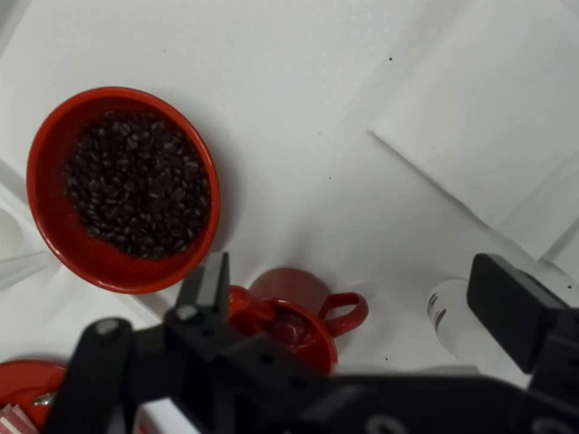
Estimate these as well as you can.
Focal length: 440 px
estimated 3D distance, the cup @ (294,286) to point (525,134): 0.194 metres
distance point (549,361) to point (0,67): 0.451 metres
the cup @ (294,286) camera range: 0.342 metres
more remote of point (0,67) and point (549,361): point (0,67)
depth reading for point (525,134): 0.315 metres
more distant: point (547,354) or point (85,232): point (85,232)
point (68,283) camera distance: 0.416 metres
